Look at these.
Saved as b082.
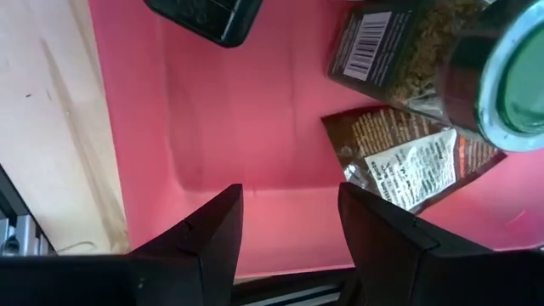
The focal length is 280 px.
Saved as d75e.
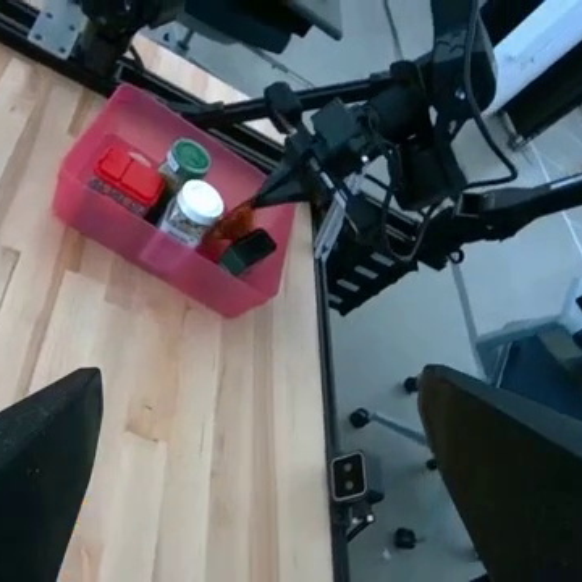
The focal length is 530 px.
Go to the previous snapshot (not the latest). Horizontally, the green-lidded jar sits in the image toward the right.
